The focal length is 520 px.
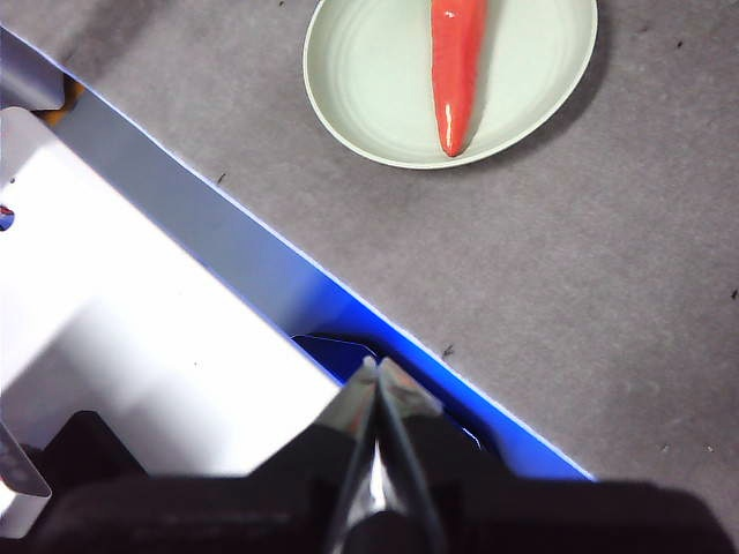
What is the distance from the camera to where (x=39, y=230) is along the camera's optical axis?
42.8cm

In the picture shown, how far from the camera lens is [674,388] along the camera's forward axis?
286 mm

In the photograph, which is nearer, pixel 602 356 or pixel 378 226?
pixel 602 356

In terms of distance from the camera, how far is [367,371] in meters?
0.12

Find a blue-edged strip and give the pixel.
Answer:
(232, 247)

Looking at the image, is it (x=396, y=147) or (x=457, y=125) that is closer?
(x=457, y=125)

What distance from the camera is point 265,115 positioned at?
0.41 m

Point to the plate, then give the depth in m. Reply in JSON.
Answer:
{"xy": [381, 81], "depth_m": 0.386}

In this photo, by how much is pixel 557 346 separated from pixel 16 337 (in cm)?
39.8

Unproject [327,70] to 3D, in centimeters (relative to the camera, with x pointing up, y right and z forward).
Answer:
(15.7, -3.9, 40.1)

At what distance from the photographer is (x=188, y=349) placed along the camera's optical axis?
0.36 metres

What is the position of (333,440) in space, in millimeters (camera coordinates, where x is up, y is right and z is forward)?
(-29, -8, 90)

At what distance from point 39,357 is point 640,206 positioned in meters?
0.43

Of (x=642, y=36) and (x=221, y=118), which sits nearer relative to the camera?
(x=642, y=36)

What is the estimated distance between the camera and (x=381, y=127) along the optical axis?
37.5 cm

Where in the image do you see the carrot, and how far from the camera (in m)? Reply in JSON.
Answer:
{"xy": [458, 64], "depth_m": 0.338}

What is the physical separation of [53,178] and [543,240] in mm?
398

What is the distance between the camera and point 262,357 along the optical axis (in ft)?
1.15

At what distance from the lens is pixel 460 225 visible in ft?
1.12

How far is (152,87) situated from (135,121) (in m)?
0.03
